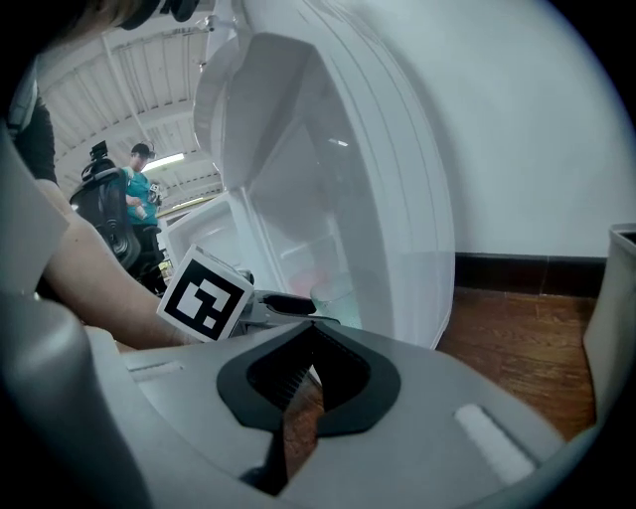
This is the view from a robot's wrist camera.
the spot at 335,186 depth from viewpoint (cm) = 9
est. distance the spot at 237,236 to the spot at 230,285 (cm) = 28
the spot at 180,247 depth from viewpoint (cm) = 36
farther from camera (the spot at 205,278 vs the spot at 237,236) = spot at 237,236
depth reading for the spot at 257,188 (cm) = 26
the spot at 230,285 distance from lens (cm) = 11
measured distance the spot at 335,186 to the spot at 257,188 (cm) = 22
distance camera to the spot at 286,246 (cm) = 32
